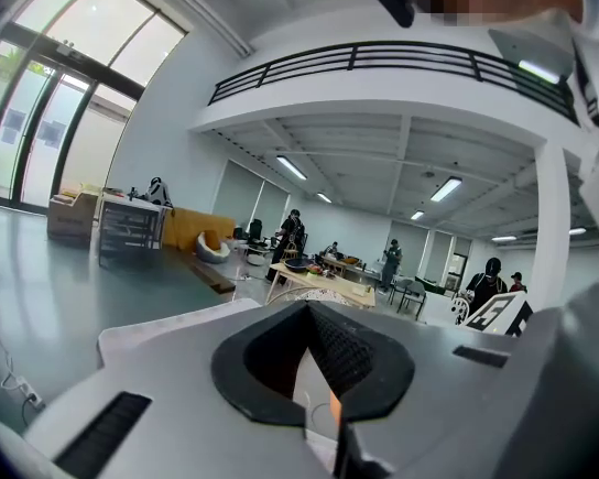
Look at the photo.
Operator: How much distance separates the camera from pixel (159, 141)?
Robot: The z-distance from the camera to pixel (159, 141) is 2.13 m.
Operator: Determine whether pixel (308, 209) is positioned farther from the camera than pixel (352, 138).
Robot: Yep.
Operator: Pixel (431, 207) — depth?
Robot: The distance from the camera to pixel (431, 207) is 3.67 m.
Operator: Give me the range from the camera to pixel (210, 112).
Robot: From the lens, pixel (210, 112) is about 2.16 m away.
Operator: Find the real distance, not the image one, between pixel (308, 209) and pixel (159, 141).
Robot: Measured point to point, pixel (308, 209) and pixel (159, 141) are 4.55 m apart.
